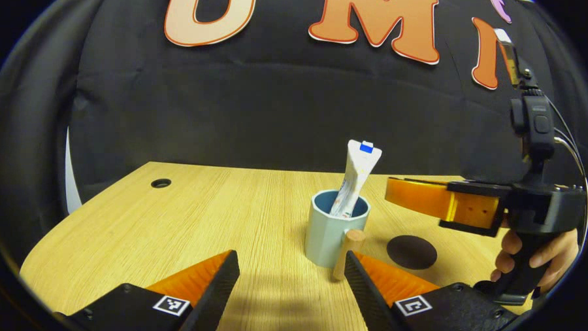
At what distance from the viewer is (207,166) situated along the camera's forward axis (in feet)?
2.03

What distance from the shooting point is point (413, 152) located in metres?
0.60

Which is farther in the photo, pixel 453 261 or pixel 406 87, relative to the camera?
pixel 406 87

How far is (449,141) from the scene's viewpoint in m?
0.58

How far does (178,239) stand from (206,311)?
0.955ft

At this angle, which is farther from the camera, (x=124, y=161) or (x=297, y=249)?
(x=124, y=161)

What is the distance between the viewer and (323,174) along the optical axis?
62.6 centimetres

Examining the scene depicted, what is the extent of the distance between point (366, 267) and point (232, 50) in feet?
1.88

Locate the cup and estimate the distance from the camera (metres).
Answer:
(335, 229), 0.236 metres

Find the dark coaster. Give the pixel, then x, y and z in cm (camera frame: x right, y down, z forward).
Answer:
[411, 252], at (20.7, 17.4, 29.9)

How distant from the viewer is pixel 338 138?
1.927ft

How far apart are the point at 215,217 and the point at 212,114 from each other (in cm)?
32.8

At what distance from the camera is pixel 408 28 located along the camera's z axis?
39.8 cm

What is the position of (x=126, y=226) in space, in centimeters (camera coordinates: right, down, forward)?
(-33.5, 13.9, 30.2)

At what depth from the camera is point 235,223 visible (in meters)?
0.37

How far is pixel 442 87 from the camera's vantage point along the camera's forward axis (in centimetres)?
47.9

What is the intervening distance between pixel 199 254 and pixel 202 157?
15.76 inches

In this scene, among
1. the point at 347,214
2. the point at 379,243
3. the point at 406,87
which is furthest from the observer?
the point at 406,87

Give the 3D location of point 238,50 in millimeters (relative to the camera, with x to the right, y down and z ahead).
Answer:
(-145, -338, 454)
